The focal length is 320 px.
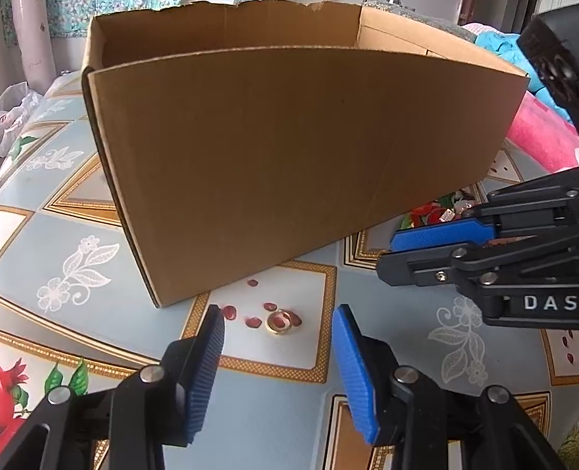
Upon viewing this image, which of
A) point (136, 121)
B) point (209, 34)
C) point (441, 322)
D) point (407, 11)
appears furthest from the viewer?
point (407, 11)

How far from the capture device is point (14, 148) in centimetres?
23.5

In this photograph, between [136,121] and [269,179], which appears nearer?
[136,121]

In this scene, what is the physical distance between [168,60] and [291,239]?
0.105 metres

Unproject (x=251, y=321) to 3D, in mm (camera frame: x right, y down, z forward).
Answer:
(-17, 40, 144)

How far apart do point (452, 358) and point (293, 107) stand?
0.137 metres

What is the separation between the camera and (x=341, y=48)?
90mm

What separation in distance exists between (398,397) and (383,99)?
0.353 ft

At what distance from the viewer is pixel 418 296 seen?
0.536ft

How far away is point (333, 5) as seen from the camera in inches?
11.18

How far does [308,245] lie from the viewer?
17.0 centimetres

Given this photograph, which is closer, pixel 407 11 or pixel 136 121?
pixel 136 121

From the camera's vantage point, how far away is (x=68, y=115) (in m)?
0.279

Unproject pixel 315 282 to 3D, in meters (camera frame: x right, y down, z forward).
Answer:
(0.014, 0.025, 0.164)

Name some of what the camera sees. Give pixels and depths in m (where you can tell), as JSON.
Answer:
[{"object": "small gold ring", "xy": [280, 322]}, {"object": "large open cardboard box", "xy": [273, 149], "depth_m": 0.109}, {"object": "table", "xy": [30, 221], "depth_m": 0.166}]

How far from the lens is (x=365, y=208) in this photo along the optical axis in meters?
0.174

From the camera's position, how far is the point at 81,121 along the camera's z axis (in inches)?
10.55

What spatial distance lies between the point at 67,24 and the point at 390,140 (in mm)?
2070
